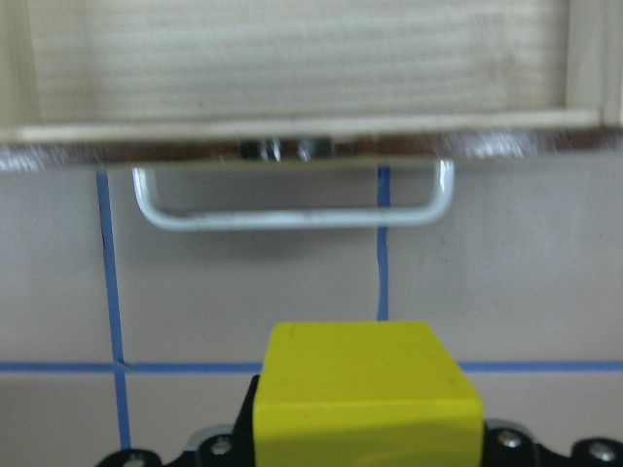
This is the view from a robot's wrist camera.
Need to know if the spot at pixel [321, 418] is further from the camera than the spot at pixel [213, 409]. Yes or no?
Answer: no
Which is closer to the camera if you compare the spot at pixel [138, 104] and the spot at pixel [458, 434]?
Answer: the spot at pixel [458, 434]
Let me check the distance from the spot at pixel [213, 409] to the spot at pixel [458, 434].
Answer: 14.0 inches
